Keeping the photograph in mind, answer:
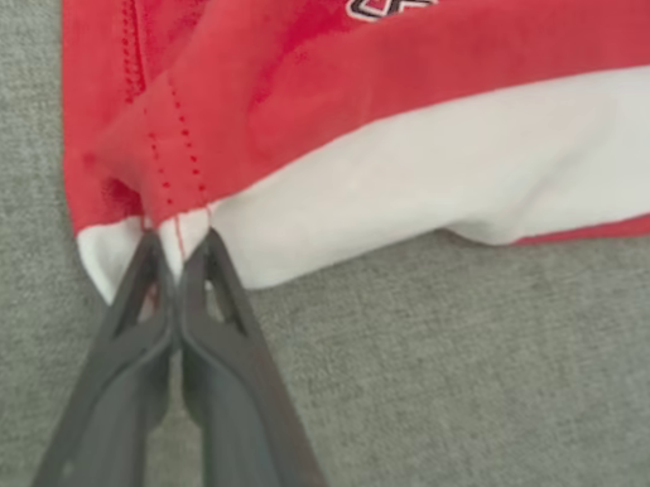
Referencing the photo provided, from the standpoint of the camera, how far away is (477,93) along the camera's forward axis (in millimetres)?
137

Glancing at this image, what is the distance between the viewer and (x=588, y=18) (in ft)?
0.485

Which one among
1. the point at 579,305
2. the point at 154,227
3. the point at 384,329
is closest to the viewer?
the point at 154,227

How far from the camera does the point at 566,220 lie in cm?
14.4

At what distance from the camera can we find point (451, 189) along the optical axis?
0.417 ft

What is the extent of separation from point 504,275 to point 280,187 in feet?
0.166

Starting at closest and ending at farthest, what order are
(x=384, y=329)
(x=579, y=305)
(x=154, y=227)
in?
(x=154, y=227) → (x=384, y=329) → (x=579, y=305)

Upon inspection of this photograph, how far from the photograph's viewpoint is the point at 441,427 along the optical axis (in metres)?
0.124

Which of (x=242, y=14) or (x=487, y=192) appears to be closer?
(x=242, y=14)

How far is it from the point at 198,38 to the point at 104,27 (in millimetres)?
21

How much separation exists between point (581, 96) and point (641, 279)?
0.041 meters

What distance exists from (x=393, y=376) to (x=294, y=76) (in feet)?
0.190

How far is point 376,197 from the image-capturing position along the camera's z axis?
4.75 inches

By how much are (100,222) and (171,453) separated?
39 millimetres

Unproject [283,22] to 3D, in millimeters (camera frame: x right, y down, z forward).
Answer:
(-7, -41, 113)

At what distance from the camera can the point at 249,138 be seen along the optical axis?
10.8 cm

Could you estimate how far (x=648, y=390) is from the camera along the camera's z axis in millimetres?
146

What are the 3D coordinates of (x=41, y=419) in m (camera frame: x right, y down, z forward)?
(-0.044, 0.028, 0.093)

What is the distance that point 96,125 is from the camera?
103mm

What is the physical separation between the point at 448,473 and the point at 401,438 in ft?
0.035

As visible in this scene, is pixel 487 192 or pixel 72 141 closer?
pixel 72 141

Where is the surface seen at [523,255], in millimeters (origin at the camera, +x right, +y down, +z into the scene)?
(39, 2, 139)

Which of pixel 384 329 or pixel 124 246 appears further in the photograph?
pixel 384 329
